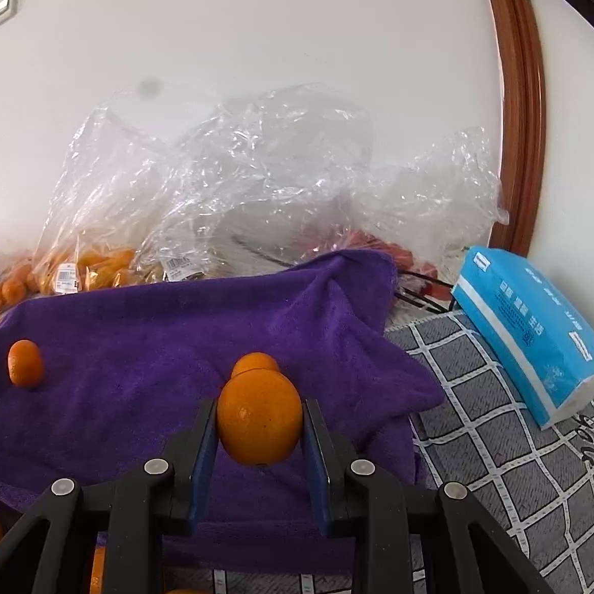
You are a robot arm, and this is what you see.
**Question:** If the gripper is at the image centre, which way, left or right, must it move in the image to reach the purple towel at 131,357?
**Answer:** left

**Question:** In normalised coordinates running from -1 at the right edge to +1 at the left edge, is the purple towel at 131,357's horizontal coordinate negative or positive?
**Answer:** positive

